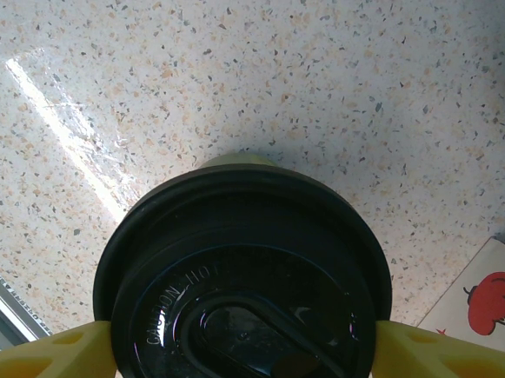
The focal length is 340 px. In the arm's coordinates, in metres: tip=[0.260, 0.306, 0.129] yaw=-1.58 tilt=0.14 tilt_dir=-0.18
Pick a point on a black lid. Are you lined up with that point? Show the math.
Black lid: pixel (242, 281)
Where the gripper would land: (242, 338)
Offset right in the picture ~ 0.000 m
Offset up in the picture ~ 0.019 m
Picture right, in the arm's axes = (cos(yaw), sin(yaw)) = (cos(-1.58), sin(-1.58)) = (-0.009, -1.000)
Picture up, in the arm's axes = (-sin(yaw), cos(yaw)) = (1.000, -0.009)
Move = offset right * picture right + offset up * picture up = 0.000 * (-0.009, -1.000) + 0.019 * (1.000, -0.009) = (0.019, 0.000) m
Target = tip + move = (0.260, 0.306) + (0.019, 0.000) = (0.279, 0.306) m
Distance to move = sqrt(0.019**2 + 0.000**2) = 0.019 m
Lined up (within 0.02 m)? 0.019 < 0.02, so yes
